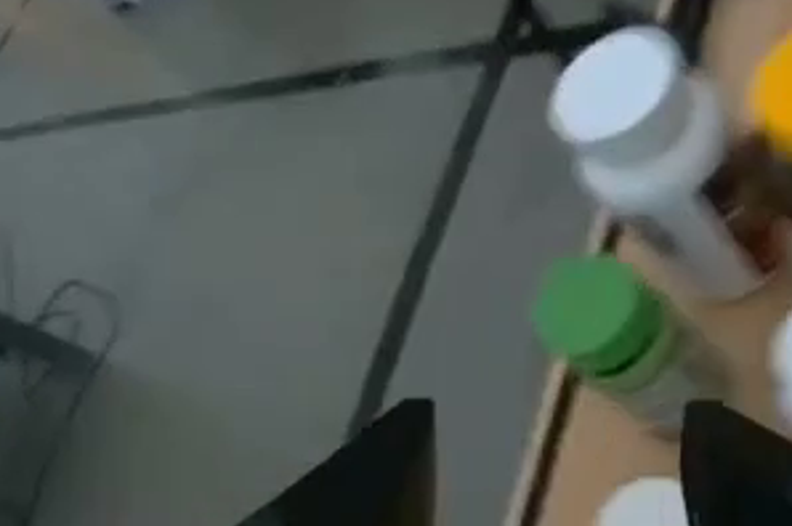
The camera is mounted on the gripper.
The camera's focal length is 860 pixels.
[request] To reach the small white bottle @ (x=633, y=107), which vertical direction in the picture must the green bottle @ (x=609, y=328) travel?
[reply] up
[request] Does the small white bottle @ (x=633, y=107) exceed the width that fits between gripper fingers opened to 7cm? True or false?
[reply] false
